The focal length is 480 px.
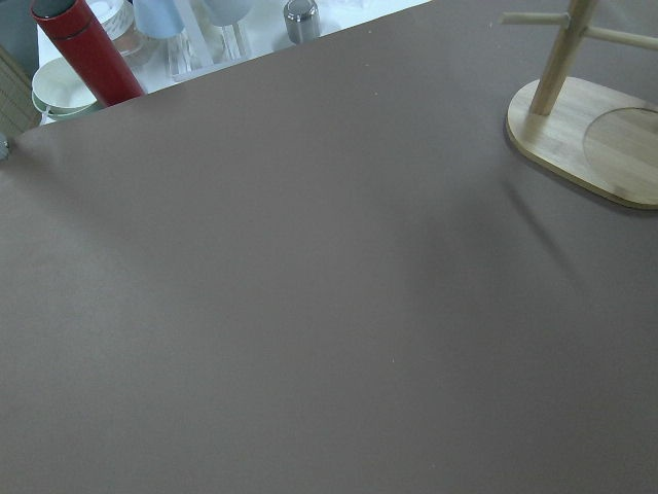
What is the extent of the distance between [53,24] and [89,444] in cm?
48.3

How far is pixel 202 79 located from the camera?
2.159ft

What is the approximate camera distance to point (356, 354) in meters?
0.47

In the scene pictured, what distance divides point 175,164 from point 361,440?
1.291 feet

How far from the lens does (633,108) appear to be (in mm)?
546

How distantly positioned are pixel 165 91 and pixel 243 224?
0.823 ft

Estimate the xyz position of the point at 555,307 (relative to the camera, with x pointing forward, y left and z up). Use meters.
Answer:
(0.468, -0.221, -0.056)

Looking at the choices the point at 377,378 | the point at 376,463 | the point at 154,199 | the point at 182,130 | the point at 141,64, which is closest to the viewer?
the point at 376,463

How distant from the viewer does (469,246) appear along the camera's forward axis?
19.89 inches

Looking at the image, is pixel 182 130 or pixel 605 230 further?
pixel 182 130

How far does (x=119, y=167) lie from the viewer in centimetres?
60.7

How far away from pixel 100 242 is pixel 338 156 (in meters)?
0.30

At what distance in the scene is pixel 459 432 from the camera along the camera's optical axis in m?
0.43

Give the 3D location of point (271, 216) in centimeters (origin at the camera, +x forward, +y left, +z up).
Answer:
(55.0, 6.6, 3.8)

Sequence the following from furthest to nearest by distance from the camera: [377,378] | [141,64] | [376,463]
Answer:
1. [141,64]
2. [377,378]
3. [376,463]

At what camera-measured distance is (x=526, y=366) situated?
0.45m

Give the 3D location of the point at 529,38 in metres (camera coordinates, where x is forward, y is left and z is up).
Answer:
(0.620, -0.260, 0.274)

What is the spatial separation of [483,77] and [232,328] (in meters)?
0.43

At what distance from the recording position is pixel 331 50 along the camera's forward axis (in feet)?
2.14

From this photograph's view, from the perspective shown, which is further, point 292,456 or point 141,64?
point 141,64

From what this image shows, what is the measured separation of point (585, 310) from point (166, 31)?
69.3 centimetres

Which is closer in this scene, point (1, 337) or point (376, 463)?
point (376, 463)

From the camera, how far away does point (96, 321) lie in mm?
518
